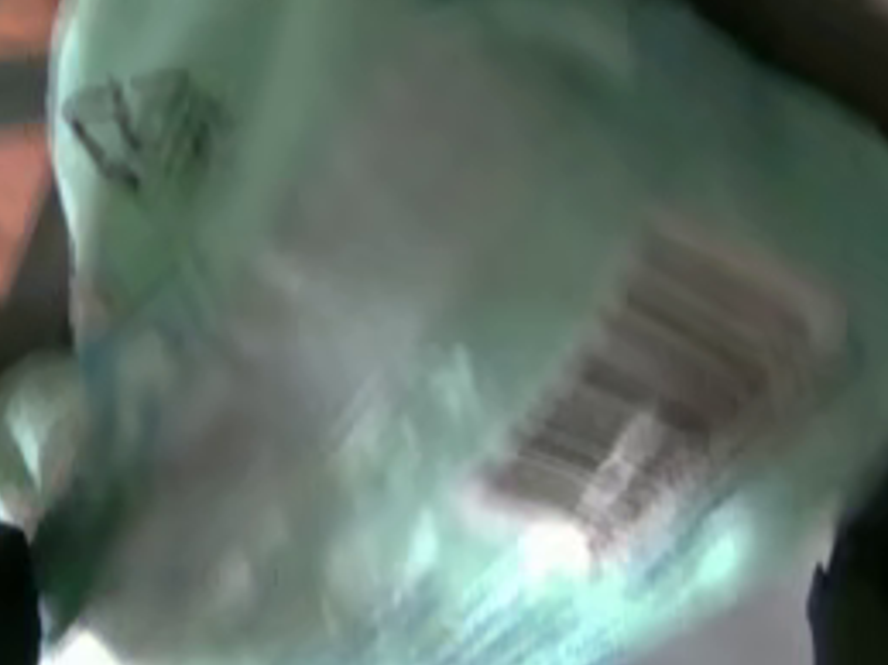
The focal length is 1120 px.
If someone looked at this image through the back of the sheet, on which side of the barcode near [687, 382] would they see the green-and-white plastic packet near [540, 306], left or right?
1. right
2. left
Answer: 1.
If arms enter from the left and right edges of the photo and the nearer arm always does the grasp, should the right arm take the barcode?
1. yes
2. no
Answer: 1.
